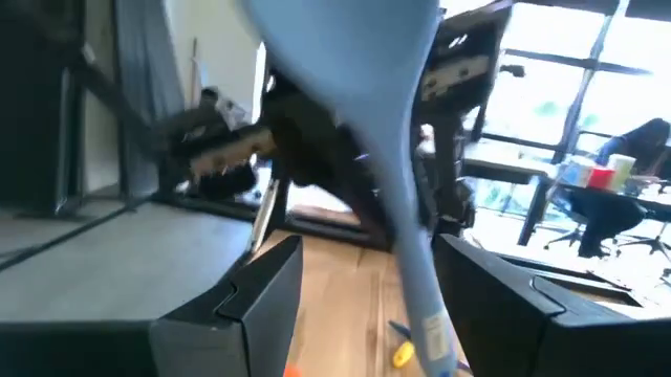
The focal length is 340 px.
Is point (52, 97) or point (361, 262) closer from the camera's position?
point (361, 262)

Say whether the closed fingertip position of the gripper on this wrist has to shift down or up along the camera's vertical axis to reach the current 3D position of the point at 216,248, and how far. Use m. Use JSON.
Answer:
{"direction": "down", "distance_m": 0.091}

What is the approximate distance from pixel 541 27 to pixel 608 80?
827mm

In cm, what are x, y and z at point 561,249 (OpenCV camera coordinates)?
(193.6, 54.4, 297.2)

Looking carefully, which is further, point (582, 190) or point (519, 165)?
point (582, 190)

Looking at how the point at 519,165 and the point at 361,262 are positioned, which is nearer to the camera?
the point at 361,262

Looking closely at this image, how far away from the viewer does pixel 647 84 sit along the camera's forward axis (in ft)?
10.48

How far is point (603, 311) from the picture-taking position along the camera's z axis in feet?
0.20

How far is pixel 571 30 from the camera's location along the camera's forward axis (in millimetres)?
3164

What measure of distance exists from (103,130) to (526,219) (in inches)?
130.38

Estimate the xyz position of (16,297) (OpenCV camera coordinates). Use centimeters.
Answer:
(-144.6, 48.8, 149.4)

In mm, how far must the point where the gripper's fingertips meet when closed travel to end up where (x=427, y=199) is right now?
46

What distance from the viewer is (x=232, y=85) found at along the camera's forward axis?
344.9 centimetres

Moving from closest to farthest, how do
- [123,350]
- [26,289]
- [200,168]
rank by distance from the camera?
[123,350] → [200,168] → [26,289]

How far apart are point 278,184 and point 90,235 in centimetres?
202.5

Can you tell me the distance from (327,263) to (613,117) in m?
3.88

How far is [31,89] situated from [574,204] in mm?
4043

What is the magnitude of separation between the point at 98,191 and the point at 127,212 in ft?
1.43

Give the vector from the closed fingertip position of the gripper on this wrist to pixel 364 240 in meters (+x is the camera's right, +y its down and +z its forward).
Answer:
(0.037, 0.091, 0.607)

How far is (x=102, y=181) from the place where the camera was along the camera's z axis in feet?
8.87

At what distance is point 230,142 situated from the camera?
0.18m

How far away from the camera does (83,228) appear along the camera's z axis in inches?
84.45

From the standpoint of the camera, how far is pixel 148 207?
260.2 centimetres

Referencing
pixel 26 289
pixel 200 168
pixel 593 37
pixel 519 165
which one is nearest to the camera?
pixel 200 168

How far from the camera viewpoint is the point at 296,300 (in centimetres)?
9.4

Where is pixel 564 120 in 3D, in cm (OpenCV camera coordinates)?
(222.3, -67.2, 336.3)

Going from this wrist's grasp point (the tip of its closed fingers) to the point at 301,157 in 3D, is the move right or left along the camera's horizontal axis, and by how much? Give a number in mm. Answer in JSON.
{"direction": "left", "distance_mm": 30}
